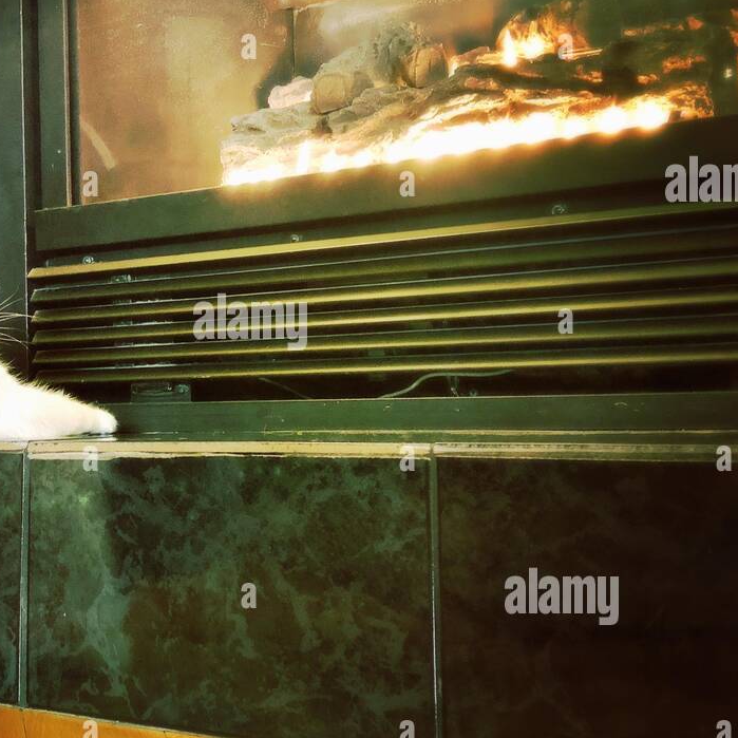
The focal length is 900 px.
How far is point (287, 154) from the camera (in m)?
0.756
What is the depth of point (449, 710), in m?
0.547
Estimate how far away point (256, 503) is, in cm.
59.3
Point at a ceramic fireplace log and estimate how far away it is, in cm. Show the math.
Pixel: (379, 67)
Endpoints: (313, 90), (442, 45)
Apparent span = sqrt((442 - 313)^2 + (90 - 45)^2) = 137 px
True span: about 11.6 cm
Depth = focal length * true span / apparent span = 900 * 11.6 / 137 = 76.2 cm
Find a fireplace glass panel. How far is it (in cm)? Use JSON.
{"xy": [465, 1], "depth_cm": 79.2}
